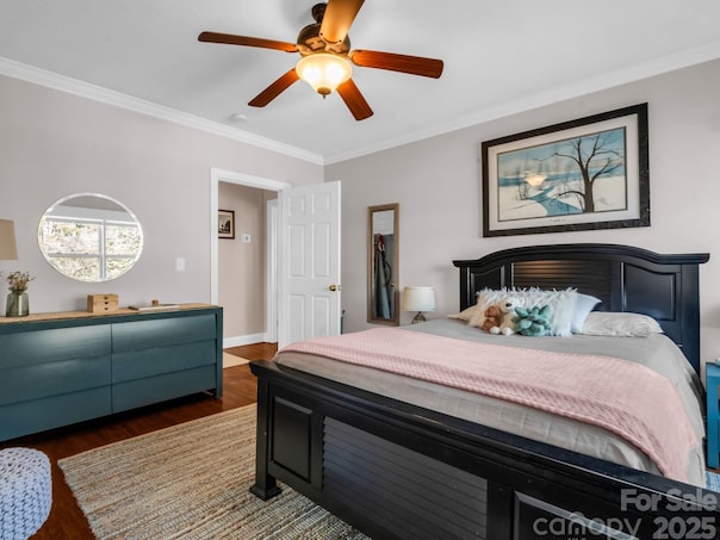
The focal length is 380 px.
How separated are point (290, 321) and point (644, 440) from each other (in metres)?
3.63

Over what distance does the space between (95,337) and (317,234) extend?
215 cm

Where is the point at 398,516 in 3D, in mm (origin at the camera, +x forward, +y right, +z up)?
(1321, 136, -866)

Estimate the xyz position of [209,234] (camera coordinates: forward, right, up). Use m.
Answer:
(3.76, -1.49, 0.35)

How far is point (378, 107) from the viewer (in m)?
3.37

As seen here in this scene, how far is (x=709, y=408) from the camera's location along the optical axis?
2176mm

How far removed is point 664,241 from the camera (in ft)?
8.52

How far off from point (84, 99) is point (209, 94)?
0.95m

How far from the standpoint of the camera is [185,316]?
312cm

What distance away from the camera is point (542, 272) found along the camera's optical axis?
3034 millimetres

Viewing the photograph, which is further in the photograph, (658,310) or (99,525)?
(658,310)

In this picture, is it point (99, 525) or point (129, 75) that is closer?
point (99, 525)

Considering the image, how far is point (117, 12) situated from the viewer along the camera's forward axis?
84.2 inches

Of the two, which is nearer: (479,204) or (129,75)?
(129,75)

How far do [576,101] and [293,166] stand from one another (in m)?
2.97

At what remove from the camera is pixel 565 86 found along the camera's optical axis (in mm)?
2982

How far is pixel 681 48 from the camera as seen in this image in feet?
8.10

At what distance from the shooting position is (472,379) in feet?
4.35

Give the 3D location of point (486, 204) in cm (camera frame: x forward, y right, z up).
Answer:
(341, 114, 59)

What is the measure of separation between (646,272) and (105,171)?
4.17 m

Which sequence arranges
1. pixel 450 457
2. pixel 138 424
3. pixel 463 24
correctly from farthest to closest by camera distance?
pixel 138 424 → pixel 463 24 → pixel 450 457

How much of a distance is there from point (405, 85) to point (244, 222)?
132 inches

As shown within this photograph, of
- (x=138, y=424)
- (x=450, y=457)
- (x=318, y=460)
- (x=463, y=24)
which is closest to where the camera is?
(x=450, y=457)
